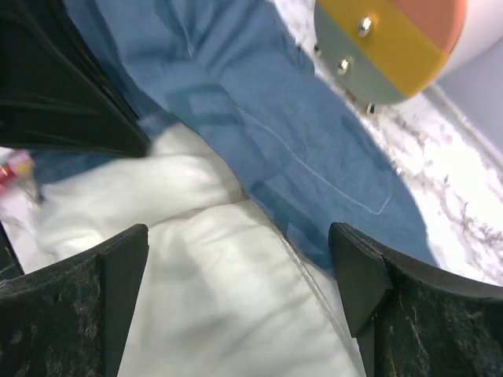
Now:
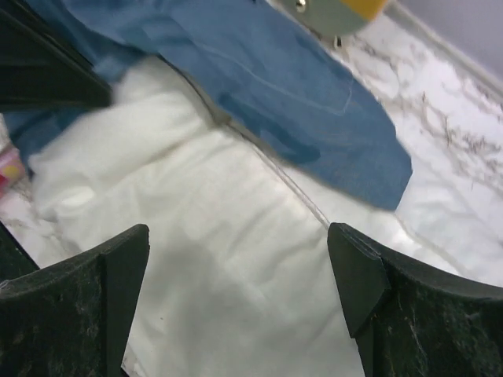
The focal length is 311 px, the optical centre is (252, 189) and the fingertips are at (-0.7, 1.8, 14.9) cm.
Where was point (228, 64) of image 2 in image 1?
[269, 139]
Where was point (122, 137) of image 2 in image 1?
[144, 191]
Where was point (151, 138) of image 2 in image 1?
[173, 198]
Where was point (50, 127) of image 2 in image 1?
[76, 163]
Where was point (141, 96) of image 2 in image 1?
[175, 155]
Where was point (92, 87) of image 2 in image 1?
[131, 139]
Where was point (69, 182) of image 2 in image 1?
[78, 223]
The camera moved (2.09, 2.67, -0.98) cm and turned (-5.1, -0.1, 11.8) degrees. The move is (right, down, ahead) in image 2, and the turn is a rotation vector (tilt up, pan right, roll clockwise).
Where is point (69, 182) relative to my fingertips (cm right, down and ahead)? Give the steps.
In image 1: (78, 223)
Lens distortion: small
With the camera's turn undone = (78, 223) rotated by (5.1, 0.1, -11.8) degrees = (88, 230)
Shift in y = 230 - 182 = 48 px
Pixels from centre = 230 - 189 = 41 px
Depth = (focal length * move down - pixels from centre * move ahead) / shift = (311 * 2.67 - 41 * (-0.98)) / 48 = (830.37 - (-40.18)) / 48 = 870.55 / 48 = 18.1 cm
Right of the camera = (x - centre x) * depth / focal length = (69 - 252) * 18.1 / 311 = -10.7 cm
Down from the camera = (y - centre y) * depth / focal length = (182 - 189) * 18.1 / 311 = -0.4 cm
Offset = (right, down, depth) - fingertips = (-10.7, -0.4, 18.1) - (-0.7, 1.8, 14.9) = (-10.0, -2.2, 3.2) cm
Is that point where the fingertips would close? no
